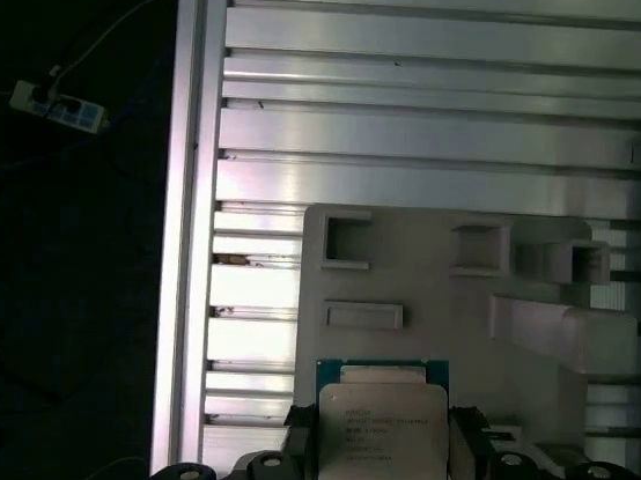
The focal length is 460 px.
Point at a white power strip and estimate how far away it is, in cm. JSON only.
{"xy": [61, 110], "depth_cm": 114.8}
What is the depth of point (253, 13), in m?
0.35
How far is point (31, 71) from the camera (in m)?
1.17
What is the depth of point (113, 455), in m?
1.14
